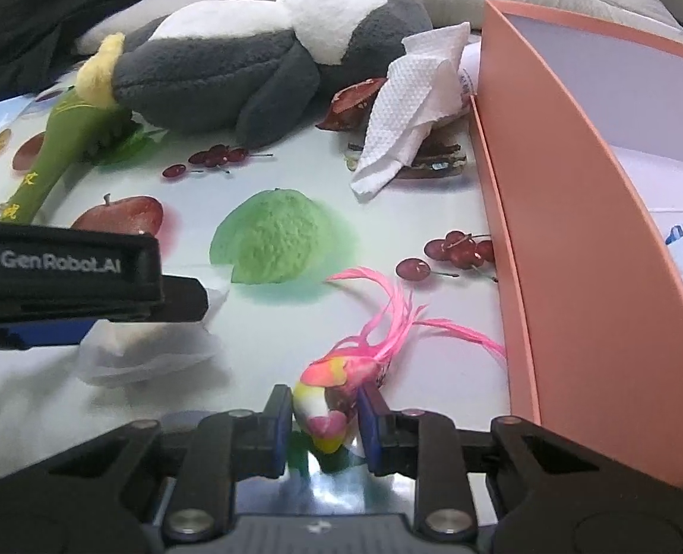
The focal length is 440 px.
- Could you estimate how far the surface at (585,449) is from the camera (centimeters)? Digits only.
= 7.1
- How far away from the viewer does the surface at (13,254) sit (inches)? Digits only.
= 3.4
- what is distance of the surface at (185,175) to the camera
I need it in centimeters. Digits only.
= 32.8
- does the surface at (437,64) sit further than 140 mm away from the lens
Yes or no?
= Yes.
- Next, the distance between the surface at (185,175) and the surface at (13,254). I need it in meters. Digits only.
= 0.258
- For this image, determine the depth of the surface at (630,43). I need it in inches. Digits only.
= 10.6
